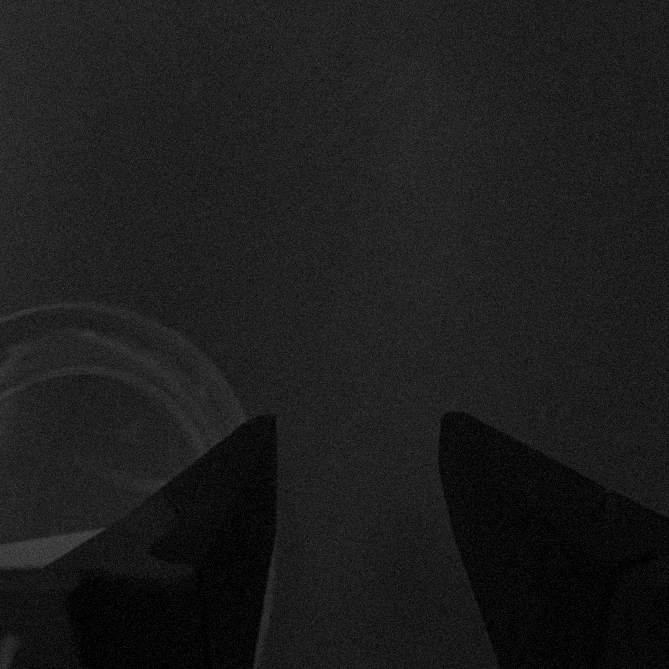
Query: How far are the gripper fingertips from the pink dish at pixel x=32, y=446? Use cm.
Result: 12.4
